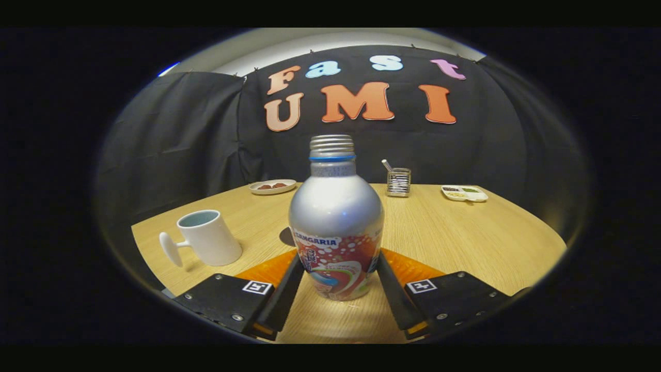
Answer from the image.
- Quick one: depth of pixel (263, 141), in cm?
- Depth: 102.0 cm.
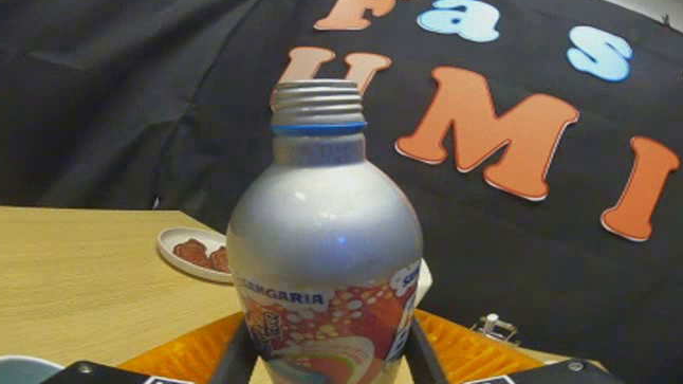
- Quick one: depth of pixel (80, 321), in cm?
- Depth: 24.8 cm.
